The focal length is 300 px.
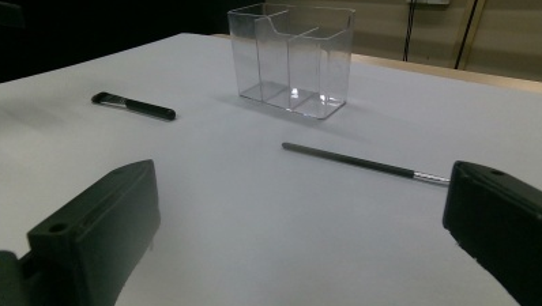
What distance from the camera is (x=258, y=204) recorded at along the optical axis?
218mm

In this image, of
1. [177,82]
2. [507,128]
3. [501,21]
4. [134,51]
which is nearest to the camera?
[507,128]

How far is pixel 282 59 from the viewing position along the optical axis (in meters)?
0.303

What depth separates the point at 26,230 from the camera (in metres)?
0.211

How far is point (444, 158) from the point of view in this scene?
246 millimetres

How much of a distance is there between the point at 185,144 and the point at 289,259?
0.537ft

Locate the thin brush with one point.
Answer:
[367,166]

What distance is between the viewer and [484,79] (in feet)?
1.396

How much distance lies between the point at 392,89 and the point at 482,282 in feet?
0.856

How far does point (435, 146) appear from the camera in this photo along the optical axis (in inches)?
10.29

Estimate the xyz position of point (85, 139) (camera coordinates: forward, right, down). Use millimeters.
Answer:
(313, -197, -15)

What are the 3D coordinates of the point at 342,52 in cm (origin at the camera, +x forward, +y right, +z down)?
(29.2, 7.1, -10.0)

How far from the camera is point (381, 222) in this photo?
19.6cm

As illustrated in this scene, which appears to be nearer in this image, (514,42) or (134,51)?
(134,51)

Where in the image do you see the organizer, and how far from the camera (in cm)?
(292, 59), 29.5 cm

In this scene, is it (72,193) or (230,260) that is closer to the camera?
(230,260)

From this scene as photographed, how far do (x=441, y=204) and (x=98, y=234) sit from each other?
212 millimetres

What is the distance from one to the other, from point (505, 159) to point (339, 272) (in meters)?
0.180

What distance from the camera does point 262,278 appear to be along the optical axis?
169 millimetres
